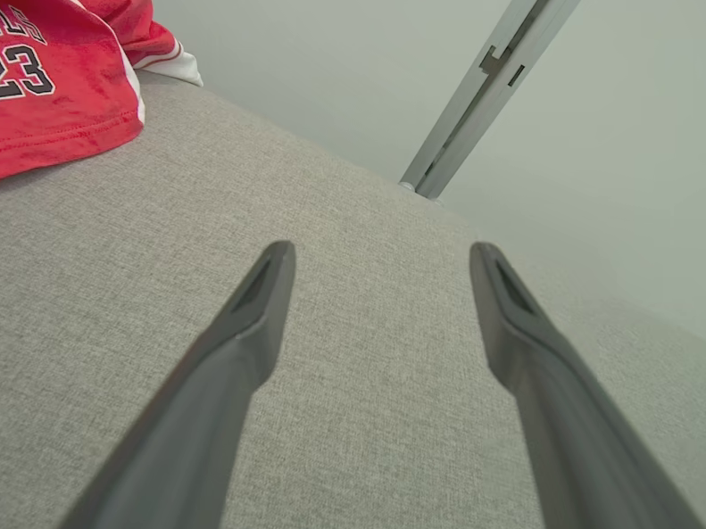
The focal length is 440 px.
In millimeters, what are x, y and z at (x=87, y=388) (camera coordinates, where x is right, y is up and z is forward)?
(-108, -50, 182)

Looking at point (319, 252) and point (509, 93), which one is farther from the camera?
point (509, 93)

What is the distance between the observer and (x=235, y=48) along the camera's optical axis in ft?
2.088

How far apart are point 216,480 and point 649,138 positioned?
823 mm

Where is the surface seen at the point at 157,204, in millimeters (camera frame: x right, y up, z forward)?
(-118, 37, 264)

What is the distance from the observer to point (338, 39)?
2.019 ft

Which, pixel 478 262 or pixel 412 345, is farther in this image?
pixel 412 345

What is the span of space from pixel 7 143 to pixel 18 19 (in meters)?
0.082

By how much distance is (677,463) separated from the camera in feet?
1.023

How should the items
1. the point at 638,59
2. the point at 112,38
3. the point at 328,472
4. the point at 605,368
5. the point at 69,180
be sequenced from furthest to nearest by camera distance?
the point at 638,59, the point at 605,368, the point at 112,38, the point at 69,180, the point at 328,472

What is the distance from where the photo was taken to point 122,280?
8.67 inches

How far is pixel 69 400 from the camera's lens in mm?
177

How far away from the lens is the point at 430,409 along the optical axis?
246mm

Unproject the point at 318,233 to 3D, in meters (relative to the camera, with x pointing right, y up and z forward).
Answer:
(-0.024, 0.023, 0.313)

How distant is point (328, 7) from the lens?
589mm

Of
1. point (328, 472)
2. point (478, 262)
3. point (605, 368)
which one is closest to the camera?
point (478, 262)

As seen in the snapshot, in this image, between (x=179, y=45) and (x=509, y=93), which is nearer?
(x=179, y=45)

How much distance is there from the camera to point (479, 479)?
230 millimetres

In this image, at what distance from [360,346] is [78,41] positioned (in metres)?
0.259

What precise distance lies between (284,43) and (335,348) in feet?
1.777

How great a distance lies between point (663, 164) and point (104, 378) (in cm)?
83.9

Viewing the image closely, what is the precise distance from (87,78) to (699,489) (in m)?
0.500

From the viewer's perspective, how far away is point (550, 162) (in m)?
0.711
